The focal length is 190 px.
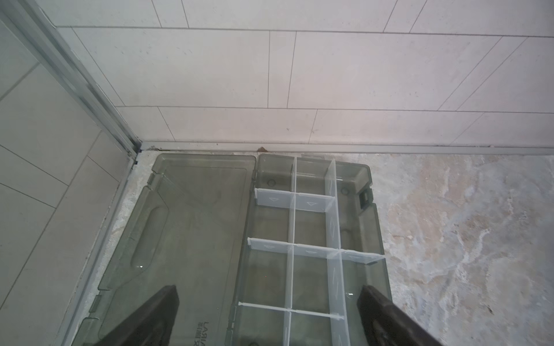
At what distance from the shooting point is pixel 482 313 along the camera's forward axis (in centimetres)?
27.8

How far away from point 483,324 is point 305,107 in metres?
0.408

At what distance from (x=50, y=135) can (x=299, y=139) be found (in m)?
0.417

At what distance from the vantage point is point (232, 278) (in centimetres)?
29.5

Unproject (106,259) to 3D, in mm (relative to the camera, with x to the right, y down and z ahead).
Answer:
(-260, 114, 310)

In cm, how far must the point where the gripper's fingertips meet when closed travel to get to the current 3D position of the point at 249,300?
21.8

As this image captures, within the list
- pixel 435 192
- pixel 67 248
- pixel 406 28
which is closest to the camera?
pixel 406 28

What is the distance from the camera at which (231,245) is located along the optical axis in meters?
0.318

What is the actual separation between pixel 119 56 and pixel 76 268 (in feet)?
1.063

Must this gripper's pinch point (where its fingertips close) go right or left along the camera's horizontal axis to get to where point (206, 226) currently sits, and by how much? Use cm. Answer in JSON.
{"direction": "left", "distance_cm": 10.5}

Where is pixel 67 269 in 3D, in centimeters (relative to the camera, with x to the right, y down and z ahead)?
(-31.5, 12.7, 30.3)

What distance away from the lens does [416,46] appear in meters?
0.286

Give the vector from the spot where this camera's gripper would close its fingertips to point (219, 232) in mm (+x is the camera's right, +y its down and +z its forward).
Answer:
(-81, 28, 234)

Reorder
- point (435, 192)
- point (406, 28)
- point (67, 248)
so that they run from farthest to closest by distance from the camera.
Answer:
point (435, 192) > point (67, 248) > point (406, 28)

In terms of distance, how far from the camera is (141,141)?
42.9 cm

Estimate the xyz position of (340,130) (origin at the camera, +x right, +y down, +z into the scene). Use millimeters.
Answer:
(156, -105, 416)

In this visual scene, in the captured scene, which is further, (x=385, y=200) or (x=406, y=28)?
(x=385, y=200)

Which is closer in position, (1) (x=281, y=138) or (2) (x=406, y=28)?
(2) (x=406, y=28)

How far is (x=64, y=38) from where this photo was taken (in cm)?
27.3

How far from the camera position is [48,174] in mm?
279

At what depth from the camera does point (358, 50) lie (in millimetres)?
289

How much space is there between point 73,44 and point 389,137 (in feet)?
1.923

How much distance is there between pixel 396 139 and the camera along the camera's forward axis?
44.1cm

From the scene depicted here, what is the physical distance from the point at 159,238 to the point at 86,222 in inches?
5.39

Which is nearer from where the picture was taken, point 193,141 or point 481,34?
point 481,34

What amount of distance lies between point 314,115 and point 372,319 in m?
0.356

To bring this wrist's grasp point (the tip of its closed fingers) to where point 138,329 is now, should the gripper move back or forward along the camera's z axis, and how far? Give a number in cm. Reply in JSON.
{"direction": "back", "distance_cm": 2.8}
